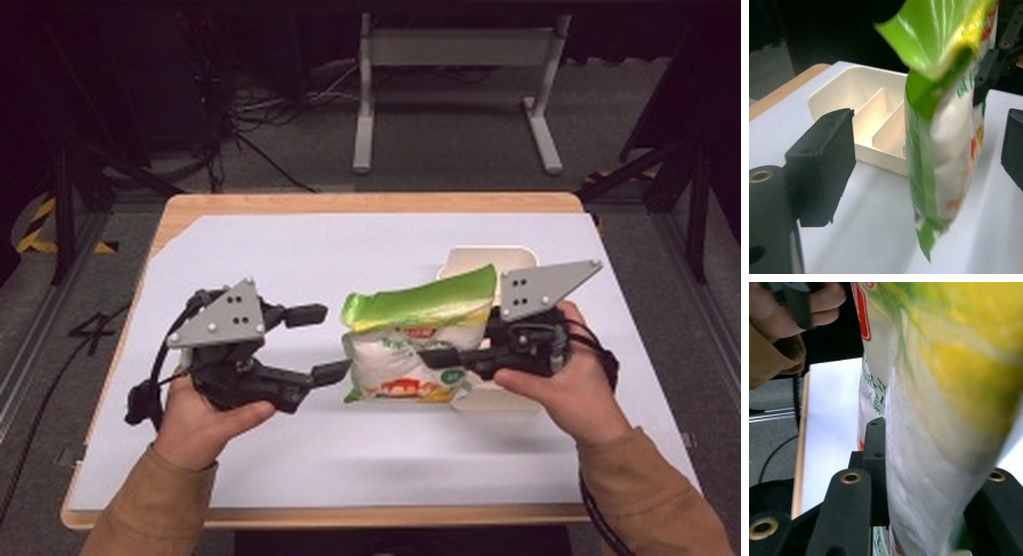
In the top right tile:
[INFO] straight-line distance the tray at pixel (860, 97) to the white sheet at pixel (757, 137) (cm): 20
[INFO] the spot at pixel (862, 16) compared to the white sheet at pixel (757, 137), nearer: white sheet at pixel (757, 137)
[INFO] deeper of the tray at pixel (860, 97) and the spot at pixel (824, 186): tray at pixel (860, 97)
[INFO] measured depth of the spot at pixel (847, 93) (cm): 46
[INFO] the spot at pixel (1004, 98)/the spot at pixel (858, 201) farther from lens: spot at pixel (1004, 98)
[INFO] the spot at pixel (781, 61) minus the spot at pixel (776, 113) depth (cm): 170
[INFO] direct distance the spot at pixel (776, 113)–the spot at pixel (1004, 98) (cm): 48
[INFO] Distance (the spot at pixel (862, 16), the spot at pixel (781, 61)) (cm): 127
